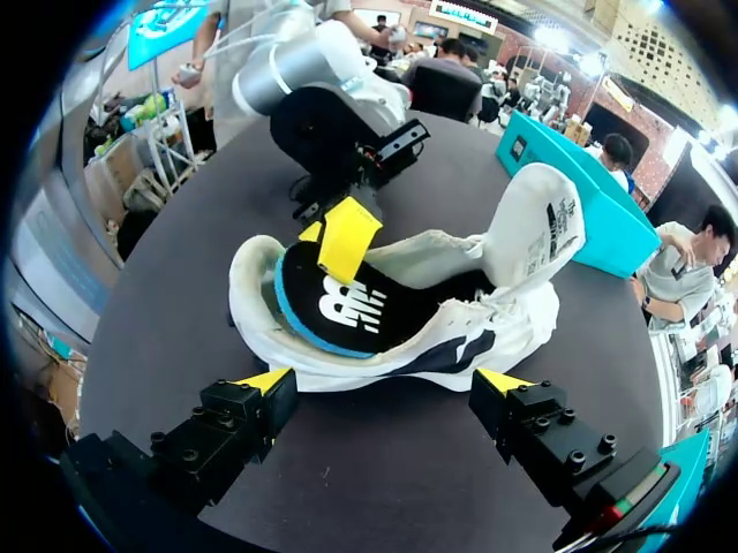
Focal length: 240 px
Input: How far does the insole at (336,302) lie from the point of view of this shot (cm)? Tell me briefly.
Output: It's 12.9 cm away.
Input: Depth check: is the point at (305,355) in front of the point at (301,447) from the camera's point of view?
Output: yes
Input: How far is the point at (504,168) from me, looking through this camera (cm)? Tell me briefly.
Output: The depth is 48.3 cm.
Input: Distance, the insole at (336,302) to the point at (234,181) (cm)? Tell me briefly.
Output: ~33.4 cm
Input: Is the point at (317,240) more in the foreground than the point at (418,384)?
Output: yes
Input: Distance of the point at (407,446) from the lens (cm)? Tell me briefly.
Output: Roughly 16.3 cm from the viewpoint.
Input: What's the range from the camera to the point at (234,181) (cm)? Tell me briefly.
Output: Roughly 31.3 cm.
